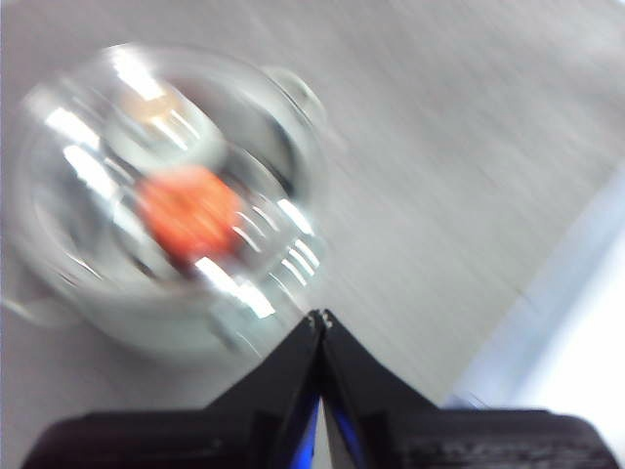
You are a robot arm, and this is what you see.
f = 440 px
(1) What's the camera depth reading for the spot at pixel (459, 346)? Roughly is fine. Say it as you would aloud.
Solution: forty-seven centimetres
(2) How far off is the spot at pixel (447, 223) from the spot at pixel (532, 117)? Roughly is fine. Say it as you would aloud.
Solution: twenty-four centimetres
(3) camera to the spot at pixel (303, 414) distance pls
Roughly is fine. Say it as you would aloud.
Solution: ten centimetres
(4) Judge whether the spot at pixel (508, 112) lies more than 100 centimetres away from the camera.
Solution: no
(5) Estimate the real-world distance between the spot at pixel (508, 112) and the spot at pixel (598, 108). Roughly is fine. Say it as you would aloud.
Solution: fifteen centimetres
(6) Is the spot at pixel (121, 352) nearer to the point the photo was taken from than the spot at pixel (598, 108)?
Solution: yes
